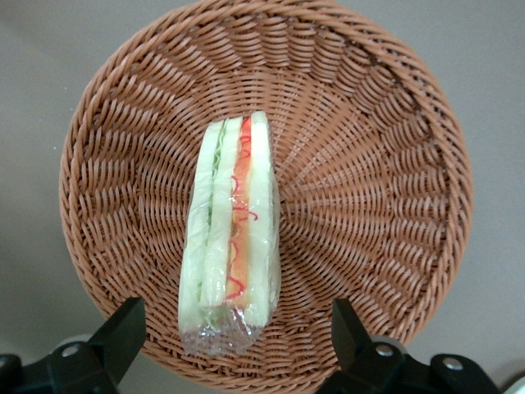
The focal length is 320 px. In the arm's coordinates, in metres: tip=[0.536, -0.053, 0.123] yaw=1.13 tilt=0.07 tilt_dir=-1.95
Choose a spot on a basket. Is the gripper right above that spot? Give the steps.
Basket: pixel (385, 181)
Where the gripper would land: (241, 303)
Offset right in the image ≈ 0.104 m
Offset up in the image ≈ 0.049 m
Image right, in the arm's axes = (cos(yaw), sin(yaw)) = (cos(1.13), sin(1.13)) = (0.427, 0.904)
Image up, in the arm's axes = (-sin(yaw), cos(yaw)) = (-0.904, 0.427)
Move = offset right × image right + offset up × image up = 0.104 × (0.427, 0.904) + 0.049 × (-0.904, 0.427) = (0.000, 0.115) m
Target = tip + move = (0.536, -0.053) + (0.000, 0.115) = (0.536, 0.062) m
Length of the move = √(0.000² + 0.115²) = 0.115 m
Lined up (within 0.02 m)? 0.115 ≥ 0.02, so no
